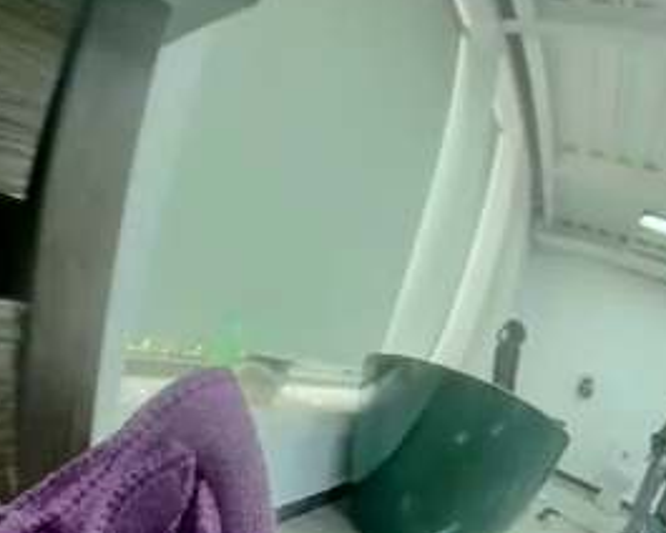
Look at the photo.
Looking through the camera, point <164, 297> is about 83.3 cm away.
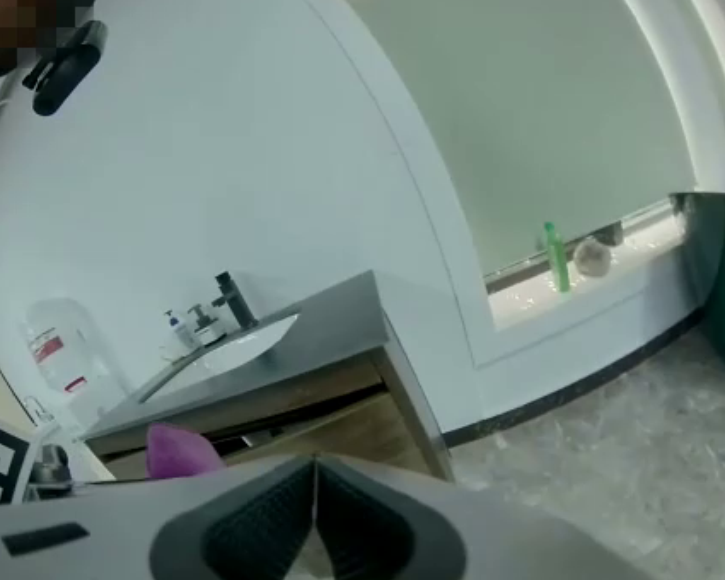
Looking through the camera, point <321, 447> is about 32.4 cm away.
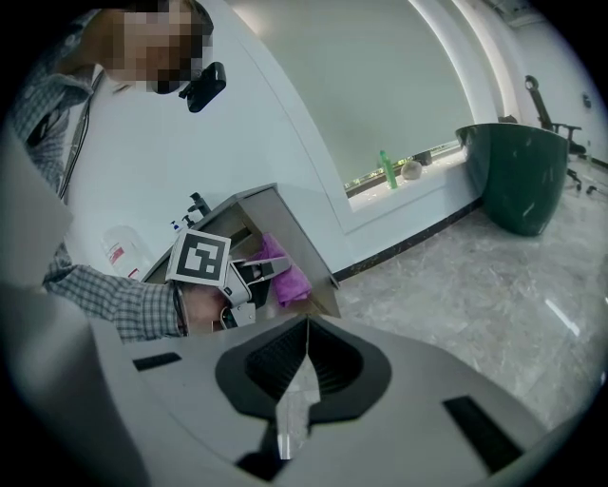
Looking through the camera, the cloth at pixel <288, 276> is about 26.5 cm away.
